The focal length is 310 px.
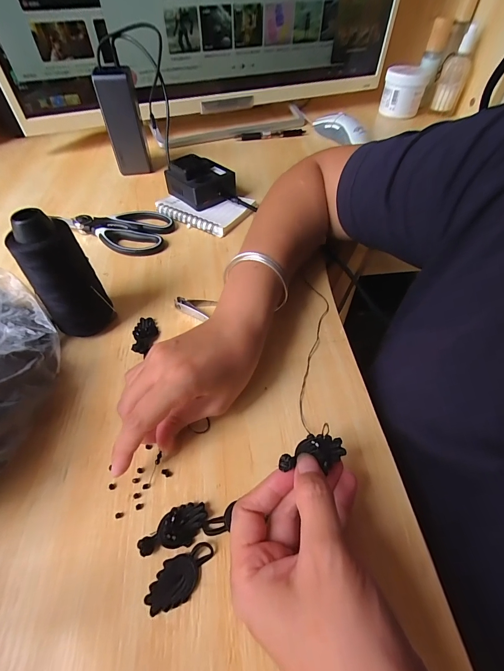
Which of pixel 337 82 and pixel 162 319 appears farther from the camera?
pixel 337 82

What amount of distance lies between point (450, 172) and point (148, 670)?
0.35 meters

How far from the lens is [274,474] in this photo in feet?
0.61

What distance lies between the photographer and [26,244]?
230mm

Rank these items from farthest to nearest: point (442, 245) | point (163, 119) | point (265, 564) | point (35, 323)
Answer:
1. point (163, 119)
2. point (35, 323)
3. point (442, 245)
4. point (265, 564)

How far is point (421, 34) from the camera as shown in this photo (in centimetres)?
73.3

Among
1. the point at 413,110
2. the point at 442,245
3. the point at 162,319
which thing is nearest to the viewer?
the point at 442,245

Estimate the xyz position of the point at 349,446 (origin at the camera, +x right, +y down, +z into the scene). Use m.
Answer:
(0.074, 0.085, 0.239)

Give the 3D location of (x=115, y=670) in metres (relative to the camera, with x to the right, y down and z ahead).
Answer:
(-0.071, 0.175, 0.164)

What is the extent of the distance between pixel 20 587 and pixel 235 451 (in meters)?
0.15

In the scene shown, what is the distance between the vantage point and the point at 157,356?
0.21 meters

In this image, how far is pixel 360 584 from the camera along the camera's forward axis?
0.430ft

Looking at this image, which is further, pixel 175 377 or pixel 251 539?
pixel 175 377

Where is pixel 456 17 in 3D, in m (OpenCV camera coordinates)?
(0.426, -0.662, 0.656)

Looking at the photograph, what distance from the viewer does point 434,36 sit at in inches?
26.40

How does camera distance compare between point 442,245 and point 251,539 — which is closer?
point 251,539

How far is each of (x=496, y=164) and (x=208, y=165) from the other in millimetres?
355

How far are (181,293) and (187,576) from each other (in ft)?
0.82

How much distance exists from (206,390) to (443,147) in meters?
0.24

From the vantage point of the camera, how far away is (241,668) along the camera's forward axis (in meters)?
0.17

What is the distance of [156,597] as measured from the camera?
0.18 metres

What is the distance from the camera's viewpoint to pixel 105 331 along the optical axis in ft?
1.01

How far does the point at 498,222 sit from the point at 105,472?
0.31 meters
